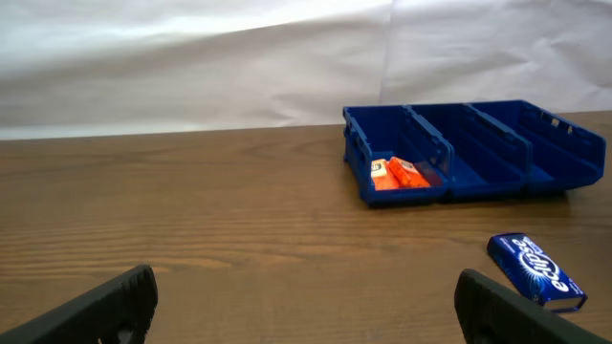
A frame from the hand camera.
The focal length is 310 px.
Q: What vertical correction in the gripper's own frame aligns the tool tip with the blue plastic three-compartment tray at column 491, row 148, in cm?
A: 8.4 centimetres down
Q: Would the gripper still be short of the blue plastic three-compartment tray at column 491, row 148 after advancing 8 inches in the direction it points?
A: yes
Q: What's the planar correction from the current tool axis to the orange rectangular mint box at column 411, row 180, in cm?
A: 12.2 centimetres right, 10.6 centimetres down
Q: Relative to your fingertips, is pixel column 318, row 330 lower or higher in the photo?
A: lower
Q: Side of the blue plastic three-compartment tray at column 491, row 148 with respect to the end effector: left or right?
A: right
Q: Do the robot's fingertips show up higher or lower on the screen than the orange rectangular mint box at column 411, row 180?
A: lower
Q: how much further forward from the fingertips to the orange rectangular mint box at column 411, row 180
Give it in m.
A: 0.278 metres
